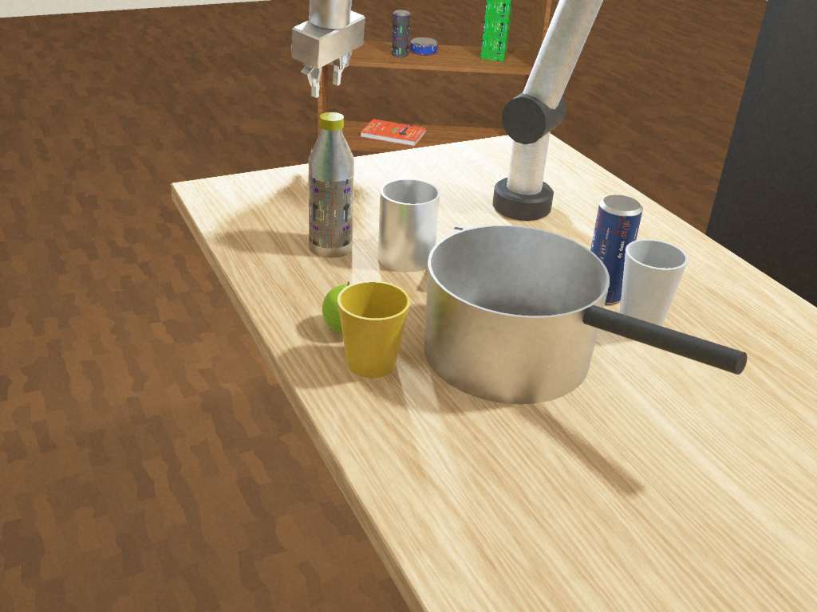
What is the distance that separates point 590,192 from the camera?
143.0 cm

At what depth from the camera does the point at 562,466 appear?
34.91 inches

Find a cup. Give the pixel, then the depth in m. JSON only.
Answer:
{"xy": [649, 282], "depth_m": 1.034}

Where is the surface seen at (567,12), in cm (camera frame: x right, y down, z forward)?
(20.8, -38.5, 116.7)

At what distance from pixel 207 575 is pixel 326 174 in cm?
98.3

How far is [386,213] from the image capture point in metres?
1.155

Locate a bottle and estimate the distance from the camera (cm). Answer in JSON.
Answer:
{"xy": [330, 190], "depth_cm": 115.4}

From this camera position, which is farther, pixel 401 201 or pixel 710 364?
pixel 401 201

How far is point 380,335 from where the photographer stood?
0.950 metres

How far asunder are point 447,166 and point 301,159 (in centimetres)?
206.7

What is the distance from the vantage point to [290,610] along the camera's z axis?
5.594 ft

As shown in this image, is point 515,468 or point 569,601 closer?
point 569,601

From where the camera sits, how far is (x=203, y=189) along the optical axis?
4.473ft

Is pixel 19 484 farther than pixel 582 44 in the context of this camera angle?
Yes

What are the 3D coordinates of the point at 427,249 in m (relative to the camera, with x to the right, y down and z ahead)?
(0.025, -0.074, 1.181)

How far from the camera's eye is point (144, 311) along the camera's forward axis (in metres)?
2.532

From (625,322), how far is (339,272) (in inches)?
16.73

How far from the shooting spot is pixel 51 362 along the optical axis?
7.575ft

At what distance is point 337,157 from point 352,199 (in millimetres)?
70
